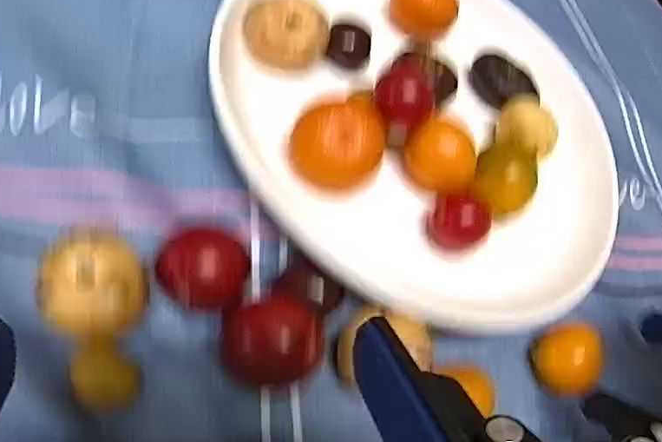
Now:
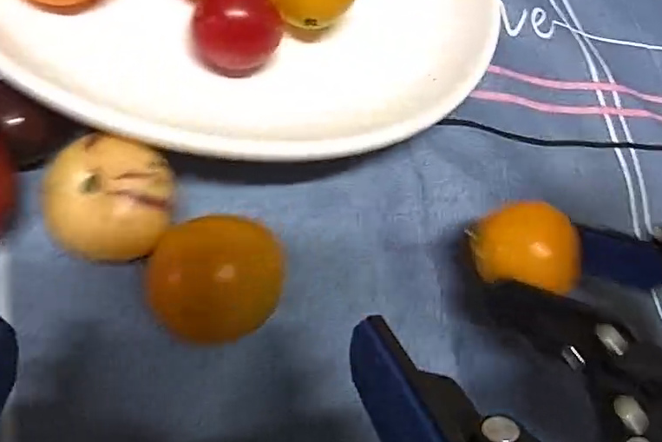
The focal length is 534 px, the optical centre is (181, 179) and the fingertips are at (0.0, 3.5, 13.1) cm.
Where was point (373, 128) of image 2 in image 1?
[549, 302]
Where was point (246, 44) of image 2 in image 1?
[468, 237]
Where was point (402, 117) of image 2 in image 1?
[562, 292]
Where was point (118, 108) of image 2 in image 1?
[388, 284]
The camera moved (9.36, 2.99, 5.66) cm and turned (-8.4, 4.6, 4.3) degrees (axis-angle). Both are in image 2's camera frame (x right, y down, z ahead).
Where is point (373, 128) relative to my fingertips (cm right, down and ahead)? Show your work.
In image 1: (549, 302)
Lens distortion: too large to triangulate
Estimated depth ≈ 16.0 cm
Right of the camera ≈ 6.1 cm
Down from the camera ≈ -1.6 cm
From the fingertips = (right, down, depth) − fingertips = (6.1, -1.6, 16.0) − (0.0, 3.5, 13.1) = (6.1, -5.1, 2.9) cm
Between the fingers? no
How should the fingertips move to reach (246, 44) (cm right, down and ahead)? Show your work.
In image 1: (468, 237)
Lens distortion: too large to triangulate
Estimated depth ≈ 17.3 cm
Right of the camera ≈ 2.2 cm
Down from the camera ≈ -4.5 cm
From the fingertips = (right, down, depth) − fingertips = (2.2, -4.5, 17.3) − (0.0, 3.5, 13.1) = (2.2, -8.0, 4.2) cm
Between the fingers? no
